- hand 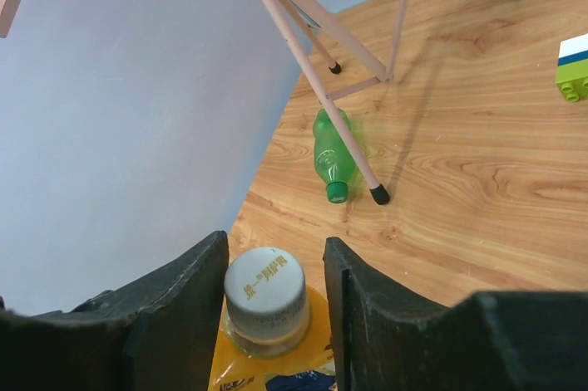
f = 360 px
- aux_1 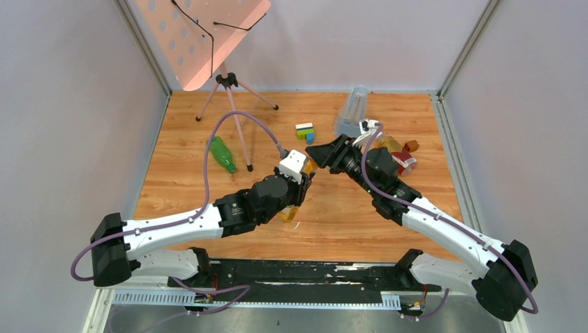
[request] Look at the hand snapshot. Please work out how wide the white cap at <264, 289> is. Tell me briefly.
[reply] Something like 1.1 inches.
